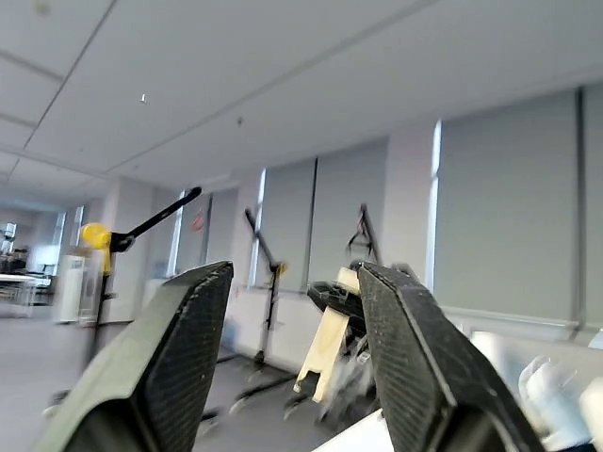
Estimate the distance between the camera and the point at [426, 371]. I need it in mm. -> ~56 mm
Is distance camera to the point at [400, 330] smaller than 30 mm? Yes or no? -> no
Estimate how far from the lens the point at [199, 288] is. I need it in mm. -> ~74 mm
